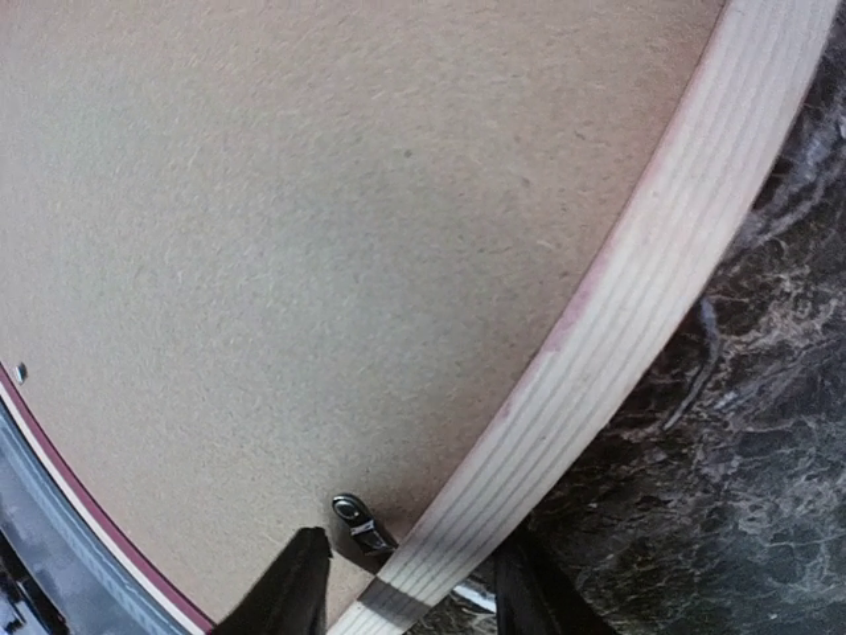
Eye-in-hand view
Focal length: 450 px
Q: I need to point straight at the rail at column 621, row 303. How much left/right, how much up/down in meters?
A: right 0.03 m and up 0.06 m
Q: does the gripper need to shift left to line up with the rails at column 358, row 520
(Y/N)
A: Y
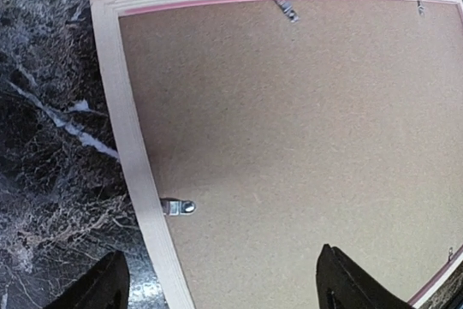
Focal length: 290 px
Q: I need to point straight at the wooden rail at column 121, row 119. How much left/right, how much up/down in meters?
A: left 0.05 m and up 0.02 m
